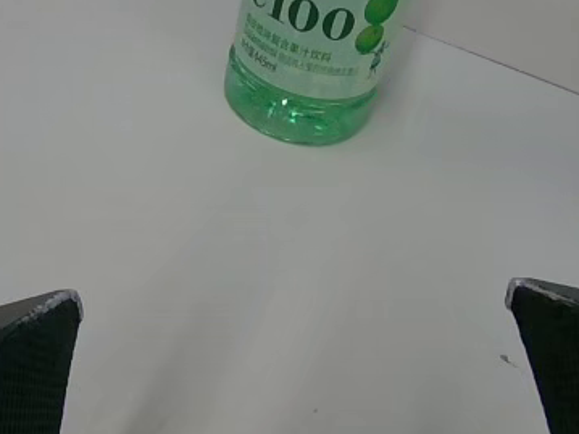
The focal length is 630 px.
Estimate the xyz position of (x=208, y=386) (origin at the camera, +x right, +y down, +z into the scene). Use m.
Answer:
(-0.022, 0.047, 0.172)

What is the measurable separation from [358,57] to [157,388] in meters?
0.14

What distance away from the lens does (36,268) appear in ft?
0.61

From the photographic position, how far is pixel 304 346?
189 mm

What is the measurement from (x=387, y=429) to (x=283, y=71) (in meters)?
0.13

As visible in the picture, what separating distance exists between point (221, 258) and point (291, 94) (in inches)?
2.94

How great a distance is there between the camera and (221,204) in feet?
0.74

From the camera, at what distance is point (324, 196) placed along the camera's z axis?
24.3cm

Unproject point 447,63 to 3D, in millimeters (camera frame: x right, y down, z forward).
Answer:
(79, -77, 332)

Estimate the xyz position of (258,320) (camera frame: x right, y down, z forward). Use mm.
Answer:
(-9, 32, 192)

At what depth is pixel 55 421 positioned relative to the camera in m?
0.09

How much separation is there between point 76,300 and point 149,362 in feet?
0.25

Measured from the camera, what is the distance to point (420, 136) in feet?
0.93

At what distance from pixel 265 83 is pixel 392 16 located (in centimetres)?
5.2

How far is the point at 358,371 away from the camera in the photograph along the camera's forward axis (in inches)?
7.33

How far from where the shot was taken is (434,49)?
340 mm

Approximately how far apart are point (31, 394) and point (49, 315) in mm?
12

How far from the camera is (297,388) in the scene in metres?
0.18
